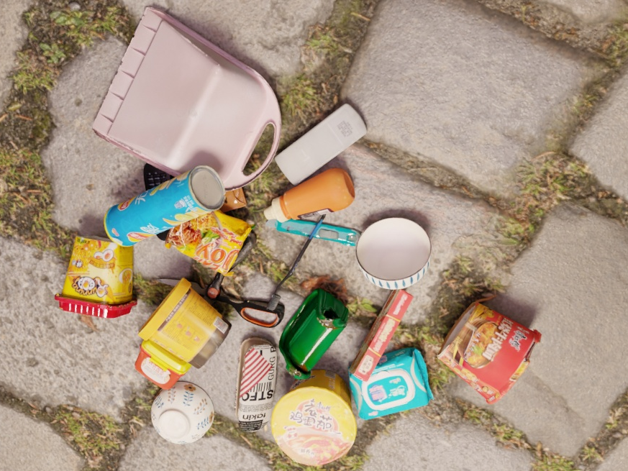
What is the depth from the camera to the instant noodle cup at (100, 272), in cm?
110.7
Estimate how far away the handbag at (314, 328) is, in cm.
106.6
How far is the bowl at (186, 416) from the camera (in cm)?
117.2
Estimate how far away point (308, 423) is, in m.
1.048
